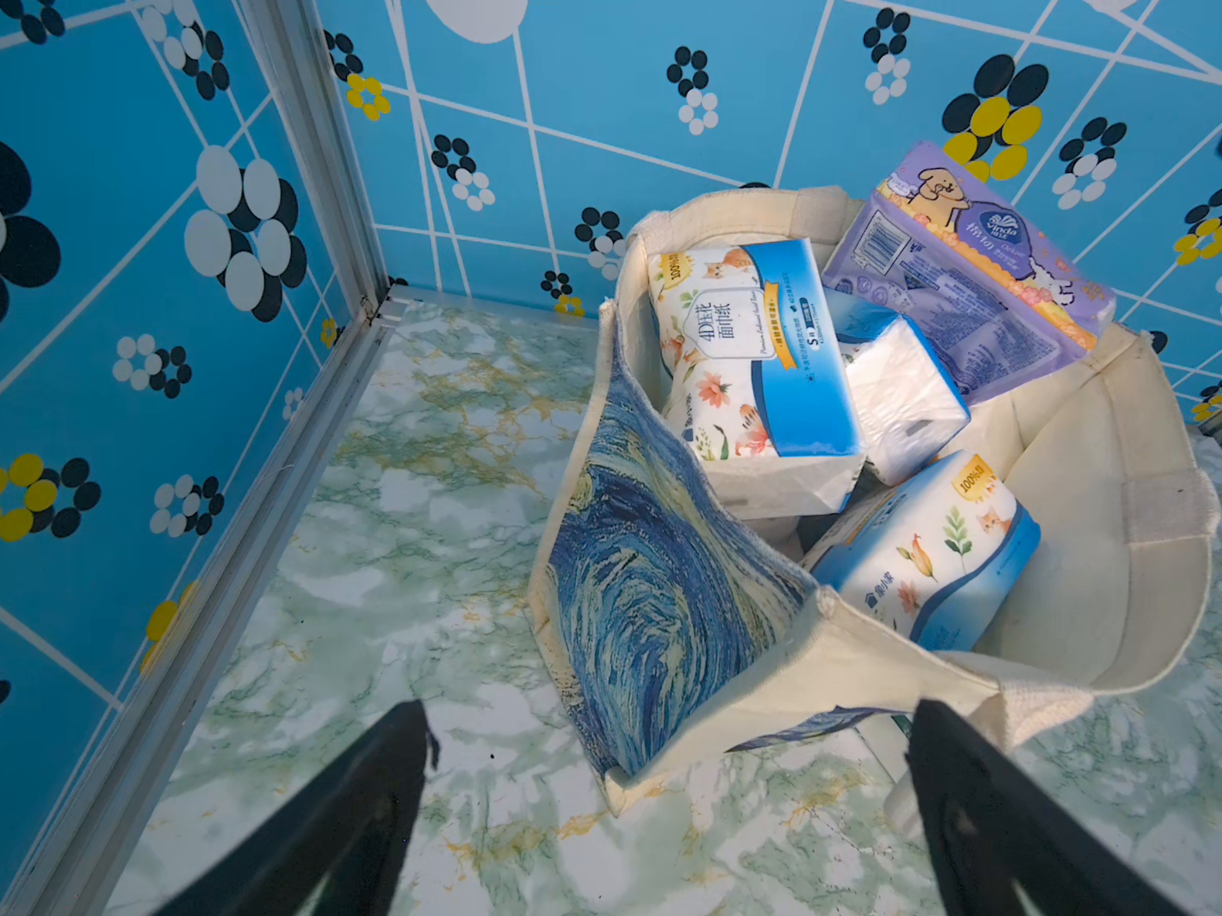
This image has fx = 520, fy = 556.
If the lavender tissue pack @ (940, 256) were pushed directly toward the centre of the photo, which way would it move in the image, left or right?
left
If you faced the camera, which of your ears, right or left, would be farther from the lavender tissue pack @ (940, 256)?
right
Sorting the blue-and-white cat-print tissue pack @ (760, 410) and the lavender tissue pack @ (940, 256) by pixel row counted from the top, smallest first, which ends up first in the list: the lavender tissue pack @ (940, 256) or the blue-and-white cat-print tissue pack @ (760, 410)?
the lavender tissue pack
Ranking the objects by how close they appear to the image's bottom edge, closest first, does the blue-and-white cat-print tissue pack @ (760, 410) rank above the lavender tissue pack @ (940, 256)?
yes
